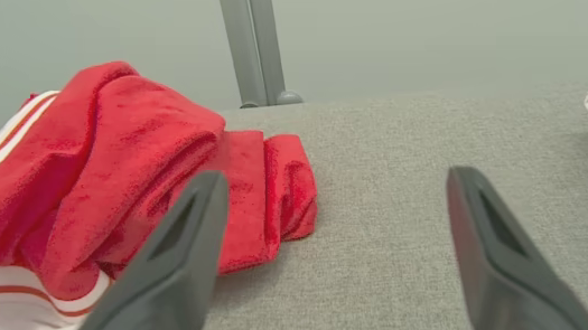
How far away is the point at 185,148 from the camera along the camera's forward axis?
0.271 meters

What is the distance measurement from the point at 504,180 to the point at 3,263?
0.278 meters

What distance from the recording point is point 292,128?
45.1cm

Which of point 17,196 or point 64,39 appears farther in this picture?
point 64,39

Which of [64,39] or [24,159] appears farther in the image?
[64,39]

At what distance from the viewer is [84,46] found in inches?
32.09

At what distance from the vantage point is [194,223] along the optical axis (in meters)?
0.095

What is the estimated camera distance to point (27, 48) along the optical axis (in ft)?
2.695

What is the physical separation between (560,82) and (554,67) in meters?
0.359

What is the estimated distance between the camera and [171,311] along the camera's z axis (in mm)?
84

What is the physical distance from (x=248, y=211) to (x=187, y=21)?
22.26 inches

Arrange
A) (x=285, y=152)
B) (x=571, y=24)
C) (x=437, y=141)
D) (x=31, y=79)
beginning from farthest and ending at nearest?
(x=31, y=79), (x=571, y=24), (x=437, y=141), (x=285, y=152)

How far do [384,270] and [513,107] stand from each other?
22.0 centimetres

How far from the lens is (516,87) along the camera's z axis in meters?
0.472

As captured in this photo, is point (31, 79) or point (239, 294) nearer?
point (239, 294)

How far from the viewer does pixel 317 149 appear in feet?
1.343

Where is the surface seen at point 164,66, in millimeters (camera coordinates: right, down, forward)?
(-192, -146, 824)

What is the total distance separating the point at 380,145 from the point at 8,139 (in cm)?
24.0

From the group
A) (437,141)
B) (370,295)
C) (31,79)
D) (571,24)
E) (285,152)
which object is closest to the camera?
(370,295)

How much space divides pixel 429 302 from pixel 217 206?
0.191 metres

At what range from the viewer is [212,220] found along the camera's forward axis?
10.0 cm

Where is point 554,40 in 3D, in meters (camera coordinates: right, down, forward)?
(0.378, -0.180, 0.777)

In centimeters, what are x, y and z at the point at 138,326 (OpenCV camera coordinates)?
(-2.1, 2.2, 7.6)
